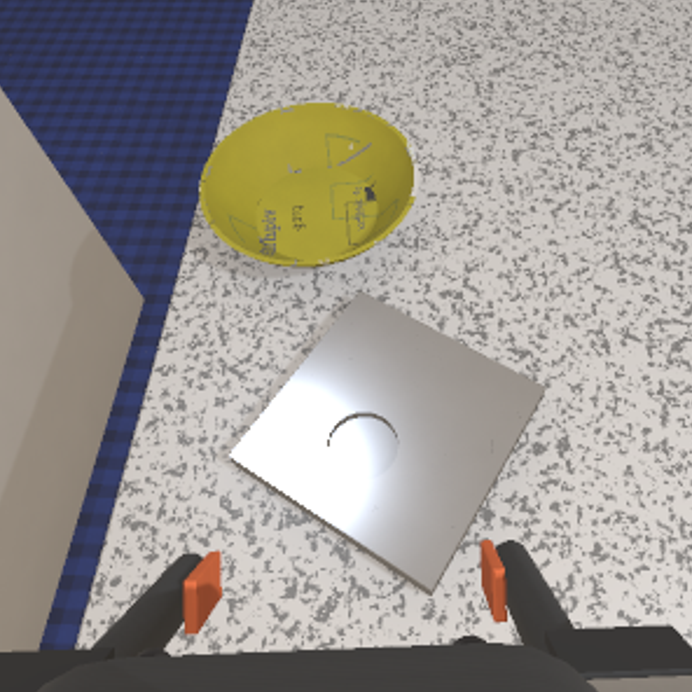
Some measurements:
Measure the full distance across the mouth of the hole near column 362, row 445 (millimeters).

41

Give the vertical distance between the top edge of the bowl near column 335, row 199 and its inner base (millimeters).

36

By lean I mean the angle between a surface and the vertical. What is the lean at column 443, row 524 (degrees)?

90

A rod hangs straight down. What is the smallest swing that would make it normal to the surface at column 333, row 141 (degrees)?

51

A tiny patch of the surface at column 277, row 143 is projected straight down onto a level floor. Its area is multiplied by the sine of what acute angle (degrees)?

38

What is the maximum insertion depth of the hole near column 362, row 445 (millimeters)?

8

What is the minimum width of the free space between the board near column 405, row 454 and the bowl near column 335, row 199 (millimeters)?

22

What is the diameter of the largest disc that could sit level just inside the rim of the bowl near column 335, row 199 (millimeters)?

147

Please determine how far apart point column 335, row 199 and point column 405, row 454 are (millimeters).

212

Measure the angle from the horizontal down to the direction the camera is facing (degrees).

60

